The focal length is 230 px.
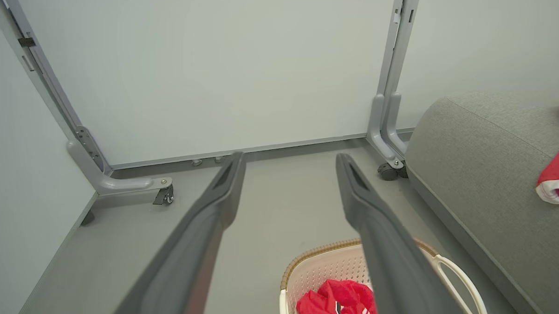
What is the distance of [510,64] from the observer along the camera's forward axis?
0.793 meters

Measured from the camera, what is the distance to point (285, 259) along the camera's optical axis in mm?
576

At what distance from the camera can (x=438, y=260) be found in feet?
1.298

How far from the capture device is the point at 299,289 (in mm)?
431

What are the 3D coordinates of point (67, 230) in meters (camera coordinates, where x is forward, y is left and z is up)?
(0.552, 0.521, -0.181)

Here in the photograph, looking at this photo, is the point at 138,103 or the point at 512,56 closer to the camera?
the point at 138,103

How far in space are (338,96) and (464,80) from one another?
1.636 feet

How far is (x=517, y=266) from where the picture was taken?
376 millimetres

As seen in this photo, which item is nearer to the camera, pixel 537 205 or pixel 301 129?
pixel 537 205

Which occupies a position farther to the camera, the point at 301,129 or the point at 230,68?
the point at 301,129

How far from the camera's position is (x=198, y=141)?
30.48 inches

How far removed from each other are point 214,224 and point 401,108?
0.922 meters

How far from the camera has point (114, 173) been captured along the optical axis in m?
0.809

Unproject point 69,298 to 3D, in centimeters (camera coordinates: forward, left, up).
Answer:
(52.0, 49.1, -33.4)

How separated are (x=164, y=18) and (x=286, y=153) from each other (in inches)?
23.12

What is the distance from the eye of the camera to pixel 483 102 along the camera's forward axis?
0.469 metres

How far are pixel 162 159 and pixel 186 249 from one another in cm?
82.2

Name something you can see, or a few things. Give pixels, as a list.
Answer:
- basket (451, 274)
